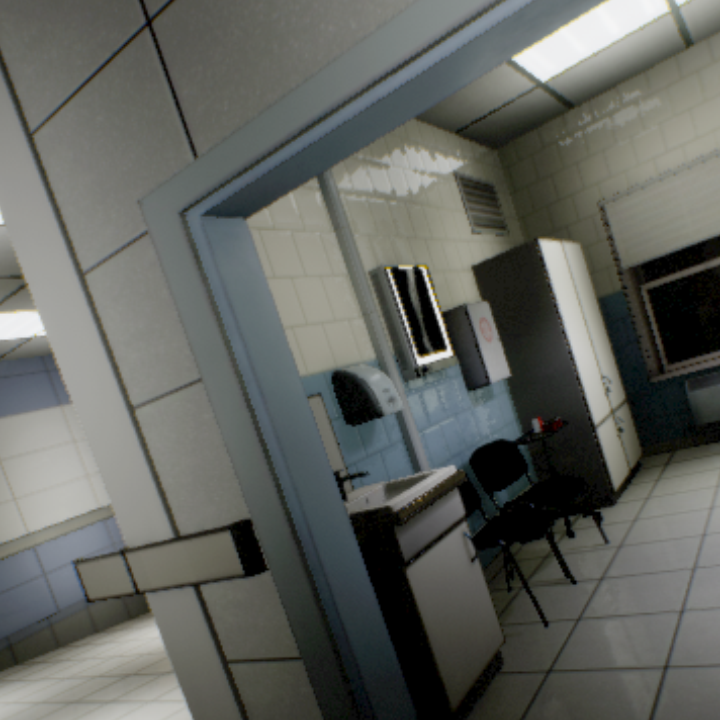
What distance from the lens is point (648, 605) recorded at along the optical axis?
9.71 ft

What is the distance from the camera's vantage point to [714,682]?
2.17 meters

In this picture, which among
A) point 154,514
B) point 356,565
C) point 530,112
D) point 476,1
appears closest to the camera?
point 476,1

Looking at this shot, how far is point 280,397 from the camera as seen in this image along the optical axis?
2047 mm

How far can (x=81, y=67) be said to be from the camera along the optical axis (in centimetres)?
221

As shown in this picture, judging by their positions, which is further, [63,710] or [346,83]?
[63,710]

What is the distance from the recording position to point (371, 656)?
6.53 feet

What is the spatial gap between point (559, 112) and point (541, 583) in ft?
14.2

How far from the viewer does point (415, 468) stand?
375 cm

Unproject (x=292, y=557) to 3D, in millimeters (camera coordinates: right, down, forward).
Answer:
(-211, 628, 1986)

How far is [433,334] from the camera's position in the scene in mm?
4238

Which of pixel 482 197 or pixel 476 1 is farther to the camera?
pixel 482 197

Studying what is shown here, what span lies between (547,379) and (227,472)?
11.3 feet

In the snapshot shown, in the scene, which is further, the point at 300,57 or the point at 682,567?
the point at 682,567

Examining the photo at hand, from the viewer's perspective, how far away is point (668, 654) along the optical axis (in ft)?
8.09

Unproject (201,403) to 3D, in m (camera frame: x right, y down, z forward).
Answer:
(-0.51, 0.16, 2.14)

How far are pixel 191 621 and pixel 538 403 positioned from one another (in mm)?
3461

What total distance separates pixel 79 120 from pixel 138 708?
374 centimetres

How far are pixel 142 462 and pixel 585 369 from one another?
3726 millimetres

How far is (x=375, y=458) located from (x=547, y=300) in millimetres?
2181

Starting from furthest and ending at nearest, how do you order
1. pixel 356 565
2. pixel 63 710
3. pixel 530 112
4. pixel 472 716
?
pixel 530 112, pixel 63 710, pixel 472 716, pixel 356 565

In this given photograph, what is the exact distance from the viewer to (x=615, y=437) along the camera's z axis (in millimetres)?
5195

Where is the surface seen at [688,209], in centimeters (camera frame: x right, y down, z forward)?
(286, -127, 568)
